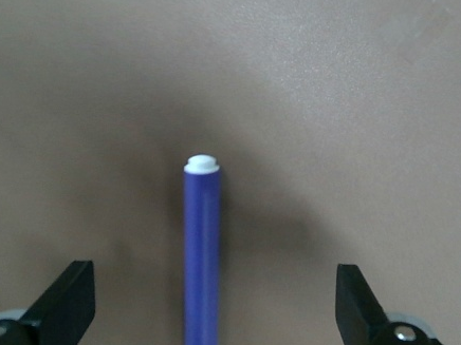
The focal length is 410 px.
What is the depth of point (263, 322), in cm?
18.6
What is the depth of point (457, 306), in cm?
18.8
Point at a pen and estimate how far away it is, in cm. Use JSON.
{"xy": [202, 266], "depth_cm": 17.3}
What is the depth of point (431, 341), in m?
0.10
